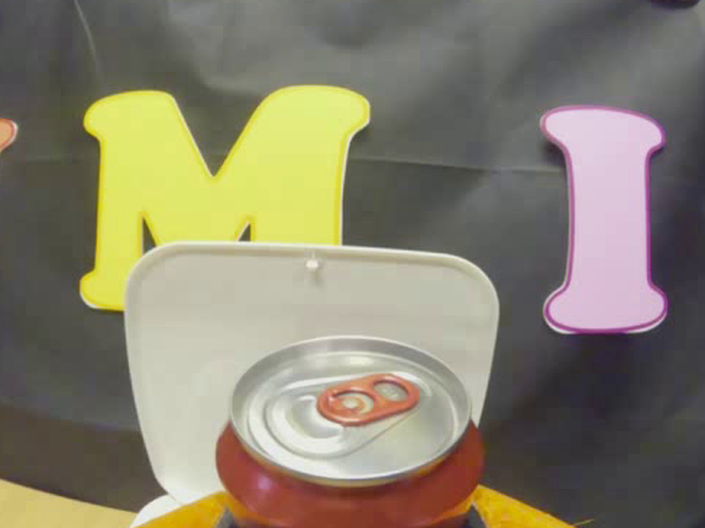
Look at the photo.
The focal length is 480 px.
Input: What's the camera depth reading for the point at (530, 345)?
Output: 50 centimetres
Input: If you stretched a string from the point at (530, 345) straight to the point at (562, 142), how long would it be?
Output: 27 centimetres
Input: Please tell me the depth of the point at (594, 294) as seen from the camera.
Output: 48 centimetres
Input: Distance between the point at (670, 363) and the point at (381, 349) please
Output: 58 centimetres
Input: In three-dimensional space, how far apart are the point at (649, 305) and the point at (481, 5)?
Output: 48 centimetres
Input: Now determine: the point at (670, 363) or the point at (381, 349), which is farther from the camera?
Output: The point at (670, 363)
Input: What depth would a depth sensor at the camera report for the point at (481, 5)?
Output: 51 centimetres
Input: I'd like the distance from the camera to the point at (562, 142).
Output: 49 centimetres
